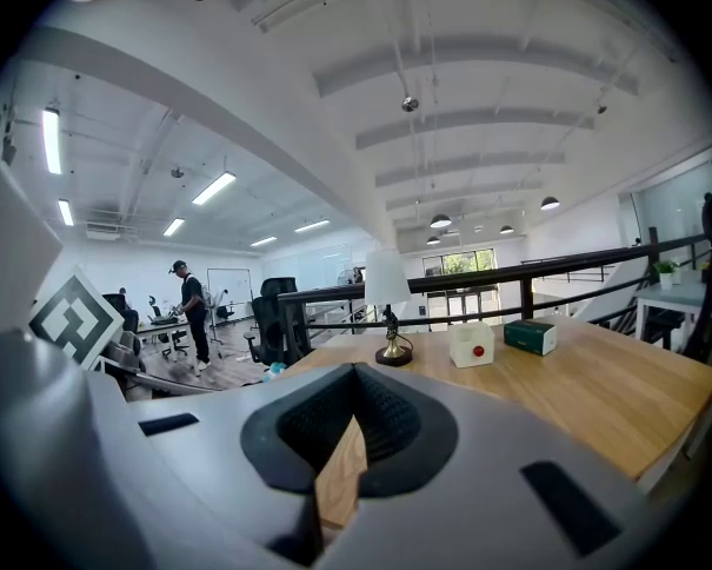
what depth is the spot at pixel (308, 156) at

Roughly 5.1 feet.

Along the viewing direction, how far away is the person at (192, 315)?

Looks like 6.9 feet.

The spot at pixel (278, 205) from the spot at pixel (363, 359), distance?

Just about 17.9 feet.

